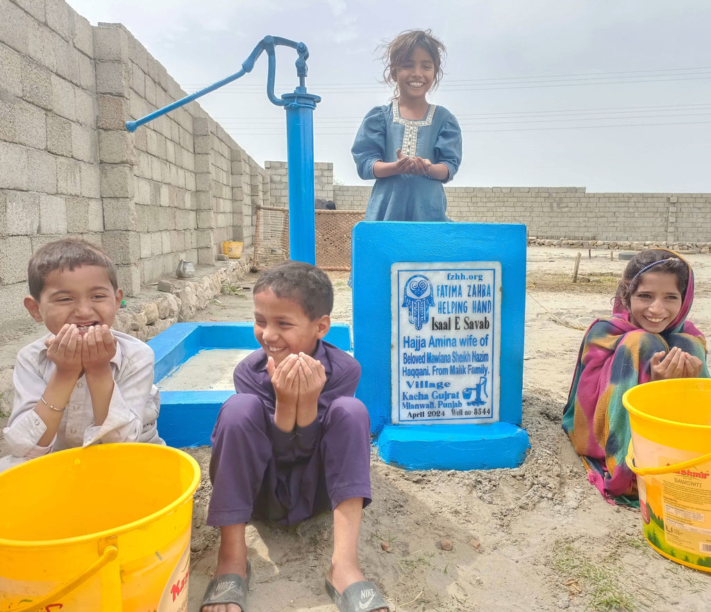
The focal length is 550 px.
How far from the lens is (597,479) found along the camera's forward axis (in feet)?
7.01

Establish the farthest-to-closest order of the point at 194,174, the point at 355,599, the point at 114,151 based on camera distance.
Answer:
1. the point at 194,174
2. the point at 114,151
3. the point at 355,599

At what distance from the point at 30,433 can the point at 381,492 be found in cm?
119

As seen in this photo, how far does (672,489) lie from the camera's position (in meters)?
1.64

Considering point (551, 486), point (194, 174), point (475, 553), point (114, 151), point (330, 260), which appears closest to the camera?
point (475, 553)

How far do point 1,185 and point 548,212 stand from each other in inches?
786

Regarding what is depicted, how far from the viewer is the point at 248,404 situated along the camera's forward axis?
159 cm

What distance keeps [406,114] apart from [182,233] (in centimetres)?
512

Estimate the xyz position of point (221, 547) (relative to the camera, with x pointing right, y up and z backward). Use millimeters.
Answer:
(-374, -676, -1537)

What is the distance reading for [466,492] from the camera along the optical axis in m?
2.09

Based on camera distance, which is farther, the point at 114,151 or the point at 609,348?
the point at 114,151

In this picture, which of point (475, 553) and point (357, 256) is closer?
point (475, 553)

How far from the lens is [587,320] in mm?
6031

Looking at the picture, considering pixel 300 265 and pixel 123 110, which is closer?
pixel 300 265

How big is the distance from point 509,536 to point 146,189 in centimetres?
506

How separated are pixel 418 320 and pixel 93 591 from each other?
157cm

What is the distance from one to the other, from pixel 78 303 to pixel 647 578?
1.85 meters

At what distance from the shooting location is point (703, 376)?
2.04m

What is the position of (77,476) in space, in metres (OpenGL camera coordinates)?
(-0.72, -0.44, -1.43)

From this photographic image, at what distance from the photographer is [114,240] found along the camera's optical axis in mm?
4723

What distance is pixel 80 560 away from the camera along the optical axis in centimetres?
100

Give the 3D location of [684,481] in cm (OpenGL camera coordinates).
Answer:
(97, -52, -161)

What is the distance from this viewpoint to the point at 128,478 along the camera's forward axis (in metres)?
1.46
